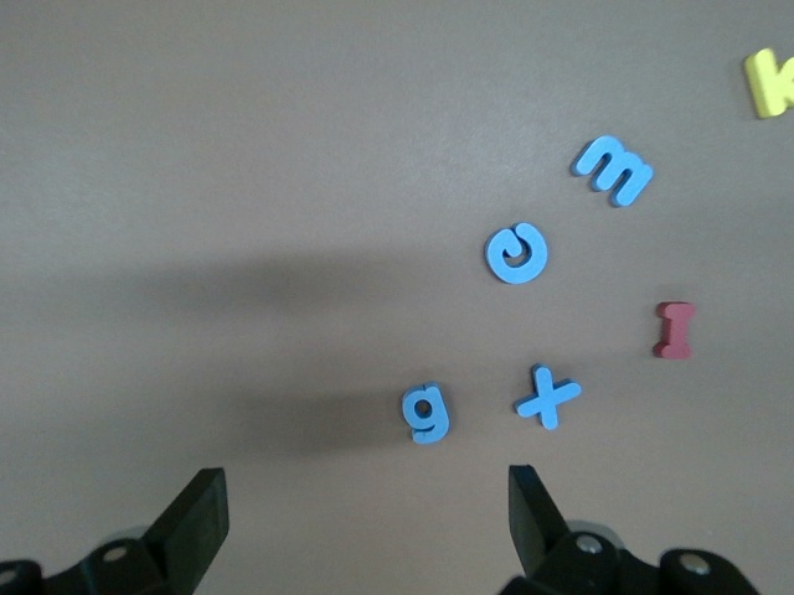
If the gripper needs to retreat from the blue X-shaped letter @ [541, 403], does it go right or left from the camera's viewpoint?
[1] left
[2] right

1

If a vertical line through the gripper splits the frame and I delete the piece holding the blue X-shaped letter @ [541, 403], is it the right or left piece that gets deleted?
[1] right
[2] left

1

